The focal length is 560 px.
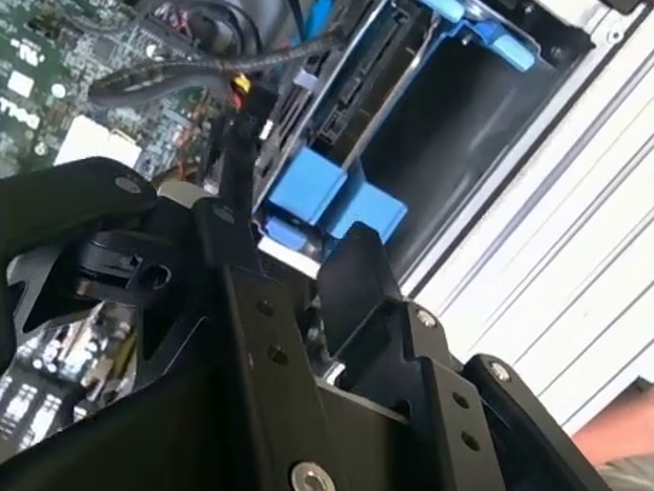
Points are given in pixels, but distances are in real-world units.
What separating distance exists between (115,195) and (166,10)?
0.806 ft

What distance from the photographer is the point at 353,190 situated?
230mm

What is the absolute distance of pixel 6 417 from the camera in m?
0.397

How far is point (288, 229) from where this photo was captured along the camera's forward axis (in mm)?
225

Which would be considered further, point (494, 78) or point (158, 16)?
point (158, 16)

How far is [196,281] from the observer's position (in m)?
0.104

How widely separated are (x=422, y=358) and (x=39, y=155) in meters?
0.323

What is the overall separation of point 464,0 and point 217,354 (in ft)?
0.543

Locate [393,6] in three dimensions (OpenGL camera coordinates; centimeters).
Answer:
(2.4, 8.5, -20.2)

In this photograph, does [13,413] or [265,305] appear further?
[13,413]

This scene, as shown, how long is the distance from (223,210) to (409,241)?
14.2cm

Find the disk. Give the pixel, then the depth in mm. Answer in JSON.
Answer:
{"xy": [385, 75], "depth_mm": 209}

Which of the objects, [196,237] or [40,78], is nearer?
[196,237]

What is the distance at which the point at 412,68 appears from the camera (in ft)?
0.697

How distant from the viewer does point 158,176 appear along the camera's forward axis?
339 mm

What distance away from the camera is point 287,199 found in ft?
0.732

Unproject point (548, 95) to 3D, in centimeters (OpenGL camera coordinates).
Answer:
(7.9, 5.4, -20.7)

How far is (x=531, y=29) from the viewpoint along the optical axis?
20.2 cm
